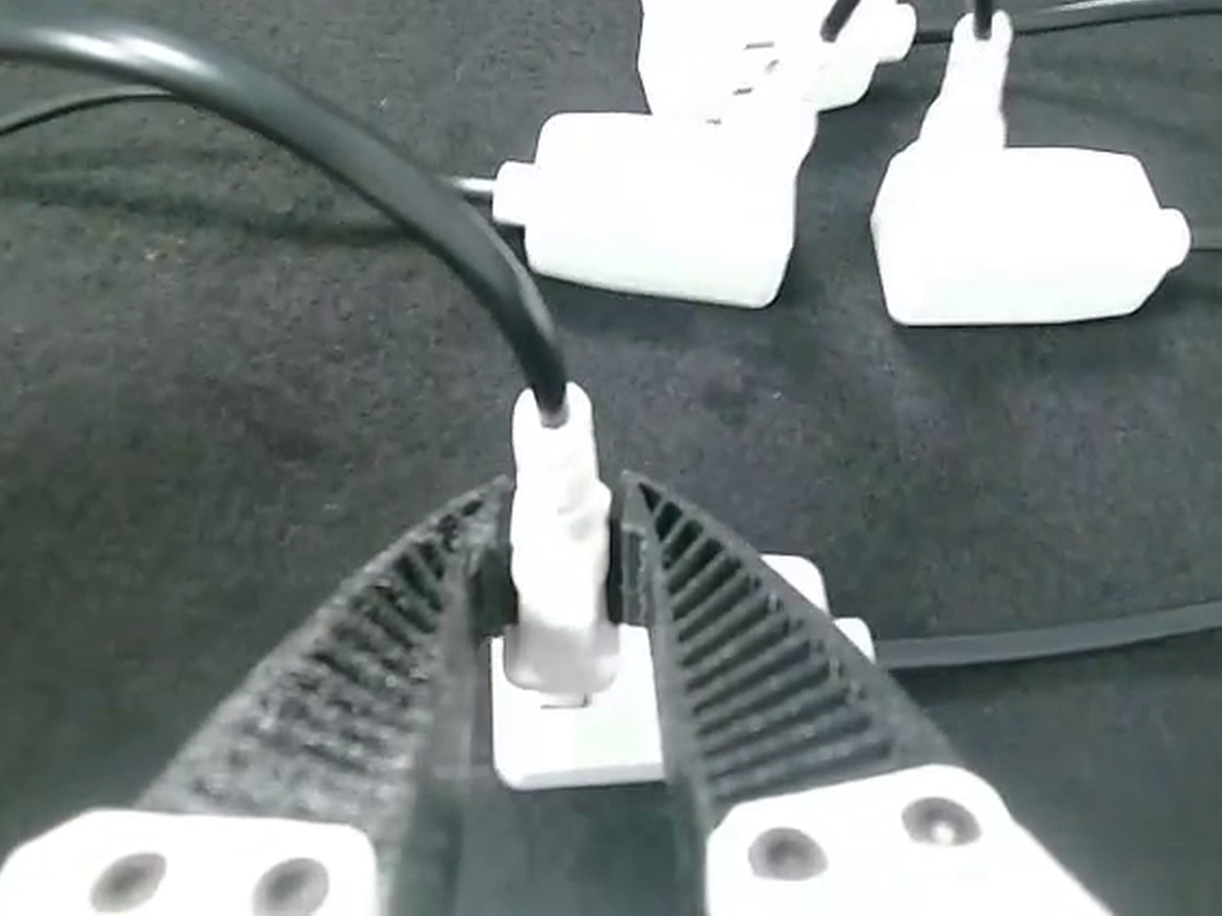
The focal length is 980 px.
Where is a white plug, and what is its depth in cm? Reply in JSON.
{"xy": [554, 565], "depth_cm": 11.4}
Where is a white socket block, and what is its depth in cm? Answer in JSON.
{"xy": [584, 736], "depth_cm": 14.1}
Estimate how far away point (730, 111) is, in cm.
21.0
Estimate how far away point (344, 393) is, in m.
0.18
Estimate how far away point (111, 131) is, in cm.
20.8
